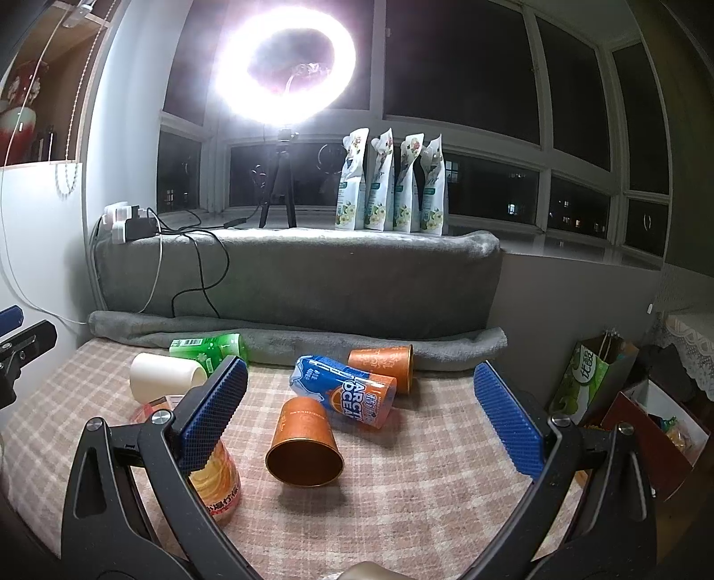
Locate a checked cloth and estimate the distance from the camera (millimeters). 402,500, 196 millimetres
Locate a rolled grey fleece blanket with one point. 446,346
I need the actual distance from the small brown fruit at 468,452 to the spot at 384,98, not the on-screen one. not in this picture
